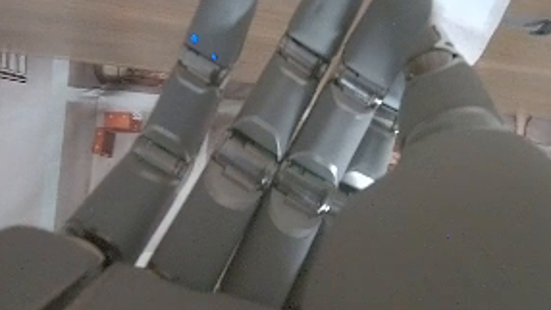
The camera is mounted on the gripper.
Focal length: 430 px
does the camera sit more than 8 in from the surface at [424, 100]
True or false? false
does the camera sit more than 2 in from the surface at [222, 179]
True or false? true
does the camera sit more than 10 in from the surface at [274, 179]
True or false? false
does the camera sit more than 8 in from the surface at [282, 97]
True or false? false
does the camera sit more than 17 in from the surface at [8, 118]
True or false? true
does the camera sit more than 30 in from the surface at [47, 23]
True or false? false
How far into the scene is the surface at [448, 110], counting from the camera in inches? No need to be exact. Use a full sentence. The photo places the surface at [448, 110] at a depth of 4 in.
